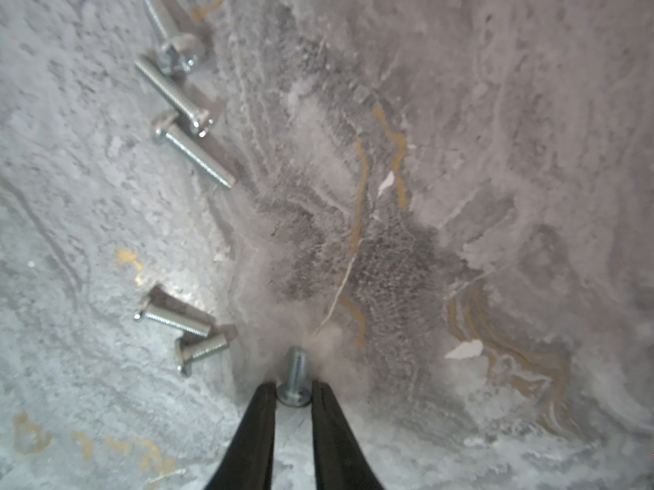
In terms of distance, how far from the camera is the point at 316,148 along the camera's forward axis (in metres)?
0.08

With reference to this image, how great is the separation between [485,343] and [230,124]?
0.11 m

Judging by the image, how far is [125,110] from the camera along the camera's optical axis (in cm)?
6.8

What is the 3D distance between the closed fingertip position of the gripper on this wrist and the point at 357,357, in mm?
24

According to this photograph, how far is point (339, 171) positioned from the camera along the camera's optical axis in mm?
81

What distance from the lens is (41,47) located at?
0.202 feet

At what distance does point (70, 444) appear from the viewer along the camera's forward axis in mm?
89

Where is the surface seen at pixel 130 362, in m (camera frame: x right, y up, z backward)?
(-0.066, -0.037, -0.085)

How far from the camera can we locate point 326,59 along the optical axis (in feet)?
0.24

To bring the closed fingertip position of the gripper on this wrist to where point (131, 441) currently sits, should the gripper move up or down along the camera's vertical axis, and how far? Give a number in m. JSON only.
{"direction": "down", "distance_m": 0.017}

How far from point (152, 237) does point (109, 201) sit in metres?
0.01

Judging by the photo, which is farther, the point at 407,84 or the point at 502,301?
the point at 502,301

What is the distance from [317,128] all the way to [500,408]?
11.4 cm

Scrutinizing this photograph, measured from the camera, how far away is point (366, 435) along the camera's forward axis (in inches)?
4.14

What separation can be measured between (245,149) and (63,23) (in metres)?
0.05

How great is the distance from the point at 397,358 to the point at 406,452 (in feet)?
0.13

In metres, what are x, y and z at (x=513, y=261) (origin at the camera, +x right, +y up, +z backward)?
(0.059, -0.005, -0.096)

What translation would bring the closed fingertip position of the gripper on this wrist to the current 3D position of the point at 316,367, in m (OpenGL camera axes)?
(0.006, 0.010, 0.000)

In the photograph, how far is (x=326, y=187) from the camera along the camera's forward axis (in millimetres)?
81

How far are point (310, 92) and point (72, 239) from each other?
0.263 feet

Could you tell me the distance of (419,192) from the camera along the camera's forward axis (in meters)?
0.09

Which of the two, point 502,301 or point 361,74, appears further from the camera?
point 502,301

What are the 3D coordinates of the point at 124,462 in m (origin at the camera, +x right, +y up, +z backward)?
(-0.075, -0.075, -0.094)

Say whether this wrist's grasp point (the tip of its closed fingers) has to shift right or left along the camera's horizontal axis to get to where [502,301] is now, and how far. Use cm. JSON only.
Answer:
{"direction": "right", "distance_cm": 6.8}
